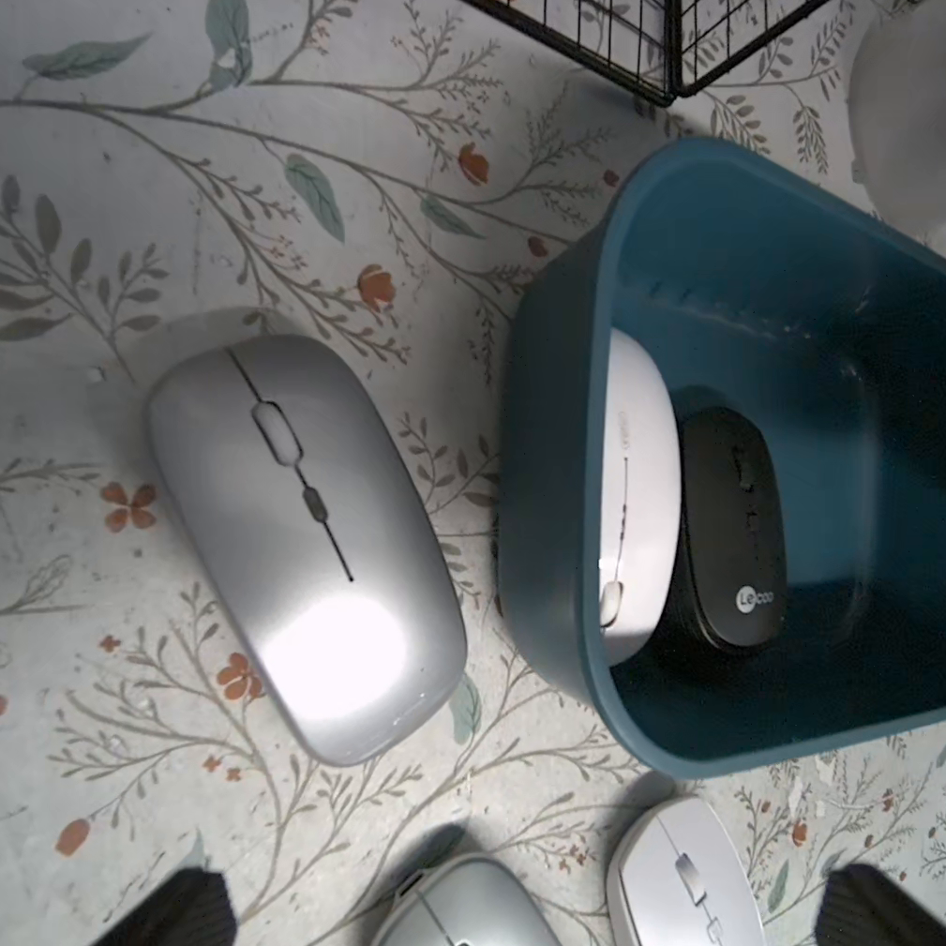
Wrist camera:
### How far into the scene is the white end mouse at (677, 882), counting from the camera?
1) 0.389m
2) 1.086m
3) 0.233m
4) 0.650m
3

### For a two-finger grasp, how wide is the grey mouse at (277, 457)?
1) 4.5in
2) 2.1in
2

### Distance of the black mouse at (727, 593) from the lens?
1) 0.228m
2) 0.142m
1

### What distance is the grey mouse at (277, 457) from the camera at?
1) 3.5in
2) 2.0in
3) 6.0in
3

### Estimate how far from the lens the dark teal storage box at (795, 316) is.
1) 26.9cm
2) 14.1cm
1

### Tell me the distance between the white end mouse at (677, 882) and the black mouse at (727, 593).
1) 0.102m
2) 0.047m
1

